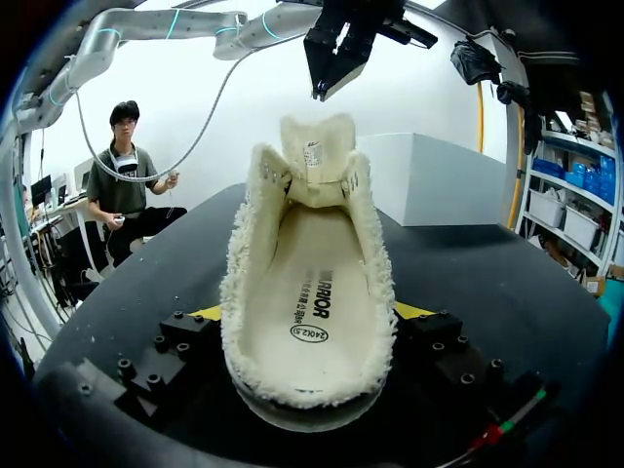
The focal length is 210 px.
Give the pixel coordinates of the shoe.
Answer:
(375, 293)

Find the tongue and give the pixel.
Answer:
(317, 157)

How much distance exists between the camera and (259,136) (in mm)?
1354

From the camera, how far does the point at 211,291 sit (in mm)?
143

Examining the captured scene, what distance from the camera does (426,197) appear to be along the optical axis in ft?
0.92

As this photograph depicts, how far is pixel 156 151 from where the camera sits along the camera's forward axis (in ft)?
4.27

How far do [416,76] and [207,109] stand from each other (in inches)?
65.47

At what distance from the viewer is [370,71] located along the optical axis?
3.749ft

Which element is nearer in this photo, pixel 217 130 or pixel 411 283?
pixel 411 283

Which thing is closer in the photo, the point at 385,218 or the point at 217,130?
the point at 385,218

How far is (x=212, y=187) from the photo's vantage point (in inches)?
58.58

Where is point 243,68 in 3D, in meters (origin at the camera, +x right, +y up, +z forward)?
(-0.524, 1.234, 1.115)

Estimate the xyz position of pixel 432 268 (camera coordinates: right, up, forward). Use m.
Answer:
(0.120, -0.036, 0.180)

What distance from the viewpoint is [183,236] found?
236mm

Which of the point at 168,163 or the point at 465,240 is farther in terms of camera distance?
the point at 168,163

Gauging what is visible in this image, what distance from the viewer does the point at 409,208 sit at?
0.28 metres

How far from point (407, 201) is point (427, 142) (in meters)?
0.10

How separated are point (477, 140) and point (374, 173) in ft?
5.82

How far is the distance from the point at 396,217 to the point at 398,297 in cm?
19.3
